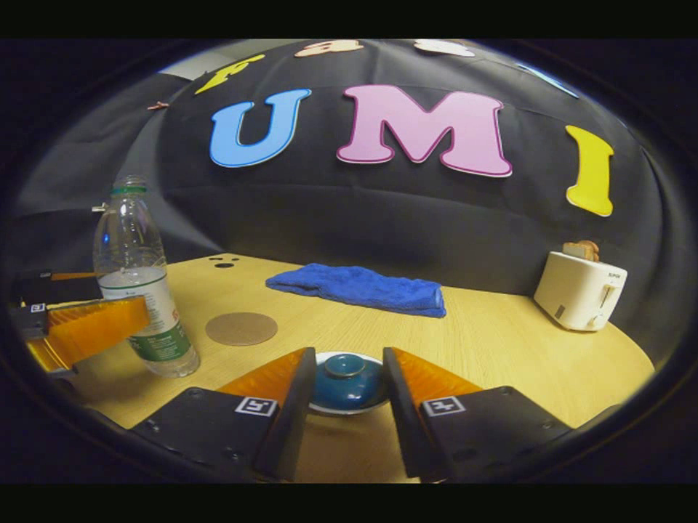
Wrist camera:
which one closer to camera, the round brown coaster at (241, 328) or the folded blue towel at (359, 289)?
round brown coaster
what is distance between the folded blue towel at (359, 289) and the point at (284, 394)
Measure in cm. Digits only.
34.8
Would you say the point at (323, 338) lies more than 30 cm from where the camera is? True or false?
false
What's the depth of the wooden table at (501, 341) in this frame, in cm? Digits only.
24.6
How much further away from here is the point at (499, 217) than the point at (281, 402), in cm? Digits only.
32.0
